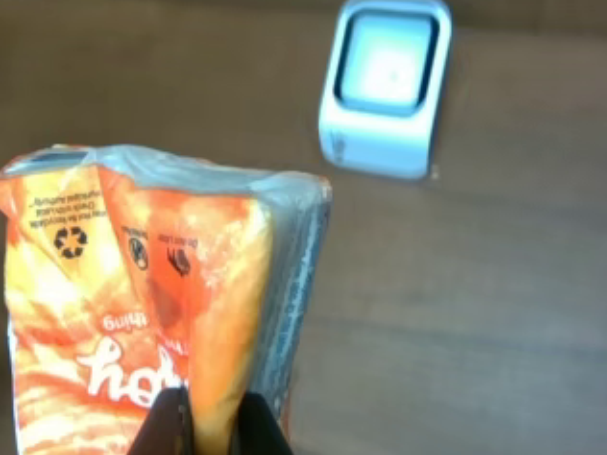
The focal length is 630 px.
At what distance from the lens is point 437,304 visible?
1.638ft

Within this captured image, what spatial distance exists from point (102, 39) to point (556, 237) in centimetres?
49.5

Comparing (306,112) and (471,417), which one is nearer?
(471,417)

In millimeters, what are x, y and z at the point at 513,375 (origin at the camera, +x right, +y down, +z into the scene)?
(147, 105, 472)

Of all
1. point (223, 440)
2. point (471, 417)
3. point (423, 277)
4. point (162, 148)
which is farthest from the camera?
point (162, 148)

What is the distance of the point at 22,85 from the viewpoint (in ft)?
2.188

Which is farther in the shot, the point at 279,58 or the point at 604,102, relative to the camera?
the point at 279,58

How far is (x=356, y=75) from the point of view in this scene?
1.636ft

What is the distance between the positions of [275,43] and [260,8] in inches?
1.96

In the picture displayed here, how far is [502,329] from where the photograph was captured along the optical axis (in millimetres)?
485

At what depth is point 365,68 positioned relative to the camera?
0.496 metres

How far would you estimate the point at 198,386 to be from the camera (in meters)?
0.083

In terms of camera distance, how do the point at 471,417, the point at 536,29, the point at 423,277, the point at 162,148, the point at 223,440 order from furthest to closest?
the point at 162,148 → the point at 536,29 → the point at 423,277 → the point at 471,417 → the point at 223,440

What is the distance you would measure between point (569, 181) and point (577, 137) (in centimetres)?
4.0

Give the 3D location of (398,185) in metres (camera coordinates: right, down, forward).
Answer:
(0.078, -0.036, 0.539)

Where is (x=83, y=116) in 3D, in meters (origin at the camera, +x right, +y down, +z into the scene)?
(-0.233, -0.118, 0.632)

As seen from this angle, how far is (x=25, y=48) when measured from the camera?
0.685 meters

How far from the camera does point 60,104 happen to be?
645 millimetres

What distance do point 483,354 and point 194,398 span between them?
429 mm

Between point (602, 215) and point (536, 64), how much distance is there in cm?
14.3

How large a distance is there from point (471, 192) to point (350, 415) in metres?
0.201

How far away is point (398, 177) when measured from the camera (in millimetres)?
541
